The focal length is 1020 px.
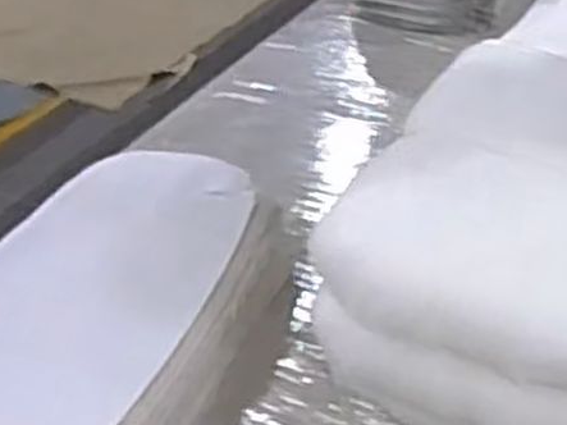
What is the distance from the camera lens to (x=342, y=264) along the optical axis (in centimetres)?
92.2

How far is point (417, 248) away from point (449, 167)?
0.143 m

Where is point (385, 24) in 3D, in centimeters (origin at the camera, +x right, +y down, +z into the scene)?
(16.6, -30.5, 164.2)

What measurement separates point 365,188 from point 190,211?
255 millimetres

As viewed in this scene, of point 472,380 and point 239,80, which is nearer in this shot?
point 472,380

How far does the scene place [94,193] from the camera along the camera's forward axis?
113.9cm

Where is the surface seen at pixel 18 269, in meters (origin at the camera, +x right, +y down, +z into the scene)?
(-0.267, 0.056, 1.100)

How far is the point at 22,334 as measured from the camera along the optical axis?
106.7cm

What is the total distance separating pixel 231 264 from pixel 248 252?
2.2 centimetres

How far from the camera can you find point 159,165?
1.149 m

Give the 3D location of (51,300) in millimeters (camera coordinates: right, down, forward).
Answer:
(-232, 87, 1091)

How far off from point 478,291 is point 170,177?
0.421 m

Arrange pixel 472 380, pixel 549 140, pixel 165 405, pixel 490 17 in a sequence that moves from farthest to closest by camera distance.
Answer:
pixel 490 17 > pixel 549 140 > pixel 165 405 > pixel 472 380

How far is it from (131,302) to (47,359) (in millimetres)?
98

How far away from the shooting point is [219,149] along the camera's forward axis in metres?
1.421

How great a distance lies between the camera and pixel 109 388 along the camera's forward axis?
3.459 feet

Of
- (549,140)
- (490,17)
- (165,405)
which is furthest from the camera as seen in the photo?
(490,17)

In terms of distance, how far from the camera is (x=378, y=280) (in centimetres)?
90.0

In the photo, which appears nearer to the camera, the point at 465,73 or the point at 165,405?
the point at 165,405

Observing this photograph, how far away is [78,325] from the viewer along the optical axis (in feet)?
3.544

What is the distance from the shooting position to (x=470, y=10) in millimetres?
1518

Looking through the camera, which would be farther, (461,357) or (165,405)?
(165,405)

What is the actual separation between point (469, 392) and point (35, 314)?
0.466m
